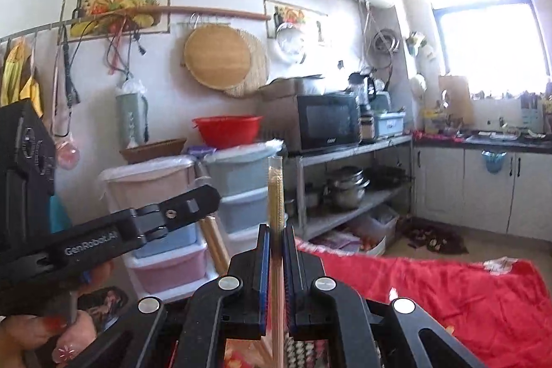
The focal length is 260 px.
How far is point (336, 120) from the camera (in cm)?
122.2
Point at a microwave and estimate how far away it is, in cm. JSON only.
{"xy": [309, 122], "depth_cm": 114.3}
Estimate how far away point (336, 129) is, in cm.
122.6
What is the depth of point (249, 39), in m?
1.306
